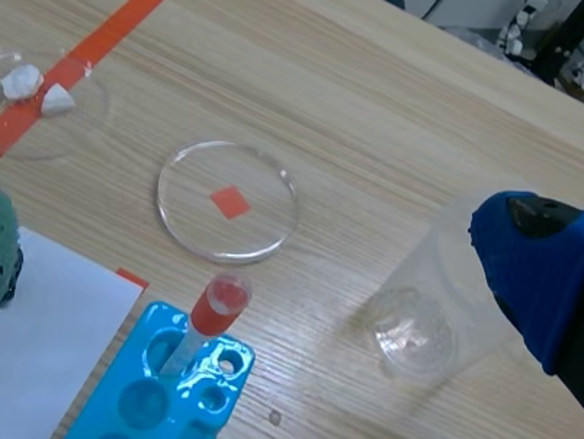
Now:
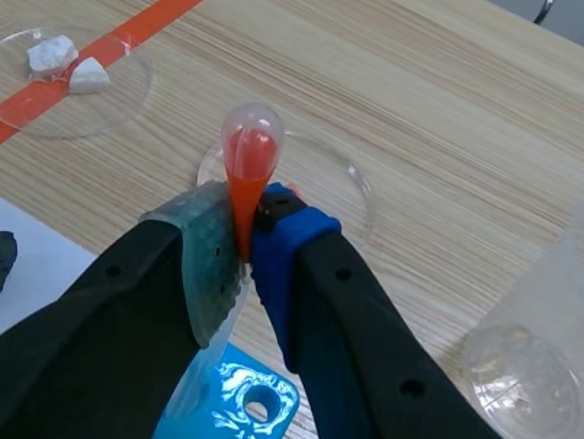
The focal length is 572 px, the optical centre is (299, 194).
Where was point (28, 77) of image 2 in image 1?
[2, 103]
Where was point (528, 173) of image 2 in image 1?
[420, 163]
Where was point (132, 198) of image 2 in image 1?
[106, 207]
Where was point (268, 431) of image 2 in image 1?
[235, 378]
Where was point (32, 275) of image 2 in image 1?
[38, 277]
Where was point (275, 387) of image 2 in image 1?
[238, 350]
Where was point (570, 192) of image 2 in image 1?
[452, 177]
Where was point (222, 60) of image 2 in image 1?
[167, 76]
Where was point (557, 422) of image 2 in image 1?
[430, 356]
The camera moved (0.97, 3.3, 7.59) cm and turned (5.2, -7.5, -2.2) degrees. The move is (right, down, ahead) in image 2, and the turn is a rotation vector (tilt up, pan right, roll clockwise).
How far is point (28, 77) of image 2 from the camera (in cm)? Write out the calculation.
Same point in image 1: (2, 103)
Lens distortion: small
Without the rotation = (2, 103) rotated by (-5.2, 7.5, 2.2) degrees = (96, 150)
Shift in y = 150 − 77 = 73 px
Pixels from centre = 150 − 194 = -44 px
Depth = (focal length × move down − pixels from centre × move ahead) ÷ shift = (572 × 3.3 − (-44) × 7.59) ÷ 73 = (1887.6 − (-333.96)) ÷ 73 = 2221.56 ÷ 73 = 30.4 cm
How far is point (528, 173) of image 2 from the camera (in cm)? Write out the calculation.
Same point in image 1: (420, 163)
Lens distortion: small
Without the rotation = (420, 163) rotated by (-5.2, 7.5, 2.2) degrees = (501, 221)
Shift in y = 221 − 173 = 48 px
Pixels from centre = 221 − 194 = 27 px
Depth = (focal length × move down − pixels from centre × move ahead) ÷ shift = (572 × 3.3 − 27 × 7.59) ÷ 48 = (1887.6 − 204.93) ÷ 48 = 1682.67 ÷ 48 = 35.1 cm
